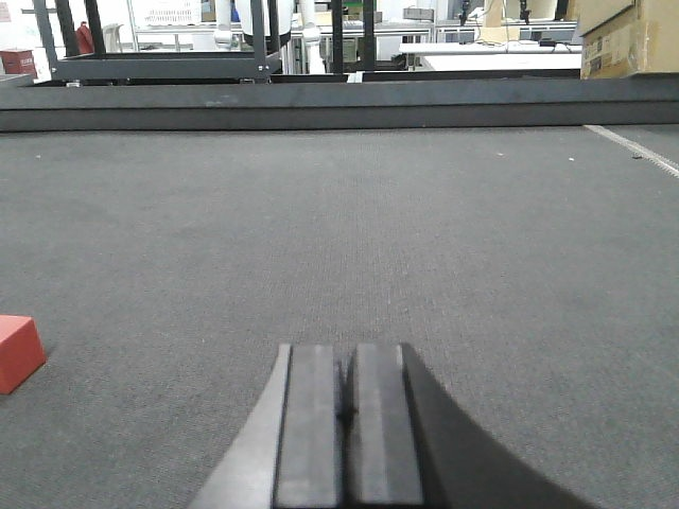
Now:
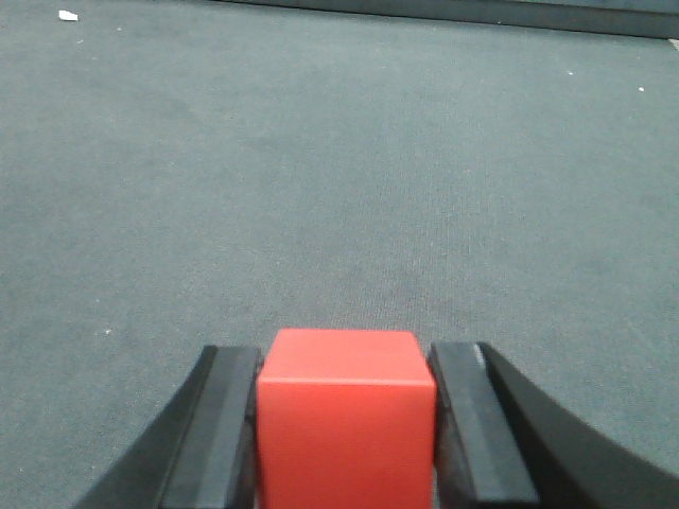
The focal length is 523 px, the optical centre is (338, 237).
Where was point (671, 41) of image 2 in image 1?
[585, 126]
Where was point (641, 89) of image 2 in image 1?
[571, 159]
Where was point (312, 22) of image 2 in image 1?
[242, 138]
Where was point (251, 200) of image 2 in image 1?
[173, 283]
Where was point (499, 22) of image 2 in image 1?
[423, 125]
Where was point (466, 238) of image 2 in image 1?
[427, 292]
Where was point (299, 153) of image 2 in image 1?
[230, 236]
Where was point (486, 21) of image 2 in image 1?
[411, 125]
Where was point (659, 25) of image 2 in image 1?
[571, 114]
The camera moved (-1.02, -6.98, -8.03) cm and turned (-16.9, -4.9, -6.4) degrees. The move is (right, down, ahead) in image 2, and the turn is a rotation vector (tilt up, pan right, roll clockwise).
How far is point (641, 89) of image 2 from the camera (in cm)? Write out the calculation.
Match in image 1: (571, 159)
Lens distortion: small
With the camera's turn undone = (571, 159) rotated by (16.9, 4.9, 6.4) degrees = (669, 16)
Parallax in y = 16 − 89 = -73 px
Pixels from centre = 16 − 237 = -221 px
Depth = (focal length × move down − pixels from centre × move ahead) ÷ parallax = (523 × (-6.98) − (-221) × (-8.03)) ÷ (-73) = (-3650.54 − 1774.63) ÷ (-73) = -5425.17 ÷ (-73) = 74.3 cm
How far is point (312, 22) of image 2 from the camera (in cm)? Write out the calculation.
Match in image 1: (242, 138)
Lens distortion: small
With the camera's turn undone = (242, 138) rotated by (16.9, 4.9, 6.4) degrees = (302, -43)
Parallax in y = -43 − 22 = -65 px
Pixels from centre = -43 − 237 = -280 px
Depth = (focal length × move down − pixels from centre × move ahead) ÷ parallax = (523 × (-6.98) − (-280) × (-8.03)) ÷ (-65) = (-3650.54 − 2248.4) ÷ (-65) = -5898.94 ÷ (-65) = 90.8 cm
